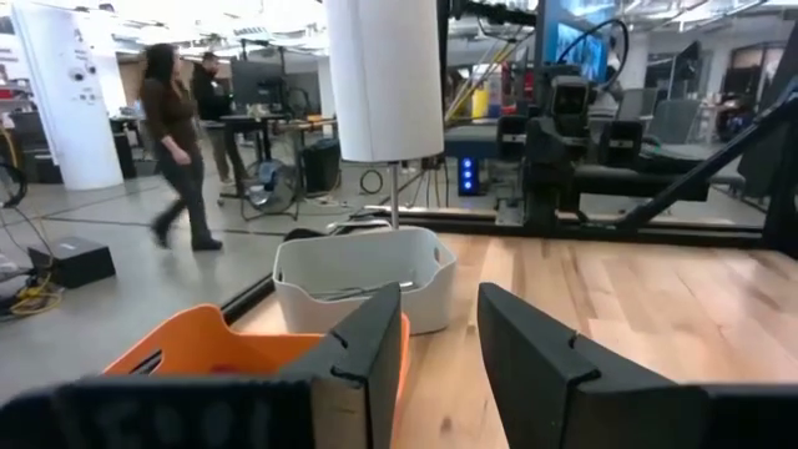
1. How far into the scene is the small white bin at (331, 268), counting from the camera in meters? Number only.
0.435
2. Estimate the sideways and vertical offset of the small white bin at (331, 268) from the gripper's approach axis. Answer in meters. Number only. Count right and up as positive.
[-0.088, -0.134]
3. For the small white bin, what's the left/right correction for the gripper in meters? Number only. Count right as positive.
-0.088
